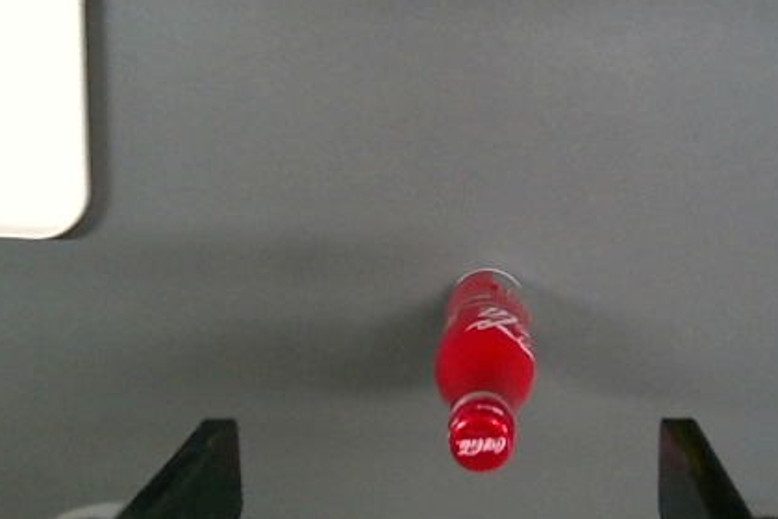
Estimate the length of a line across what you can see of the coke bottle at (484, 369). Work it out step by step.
True size ≈ 4.7 cm
Endpoints: (436, 360), (530, 379)
Size in the image = √((530 - 436)² + (379 - 360)²) = 96 px
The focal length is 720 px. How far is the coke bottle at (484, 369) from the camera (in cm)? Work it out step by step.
Distance from the camera = focal length × true size / size in the image = 720 × 4.7 / 96 = 35.2 cm
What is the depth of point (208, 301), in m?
0.476
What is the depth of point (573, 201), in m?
0.466
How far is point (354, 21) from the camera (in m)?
0.452
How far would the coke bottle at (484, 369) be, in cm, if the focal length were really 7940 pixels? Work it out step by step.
Distance from the camera = focal length × true size / size in the image = 7940 × 4.7 / 96 = 388.7 cm
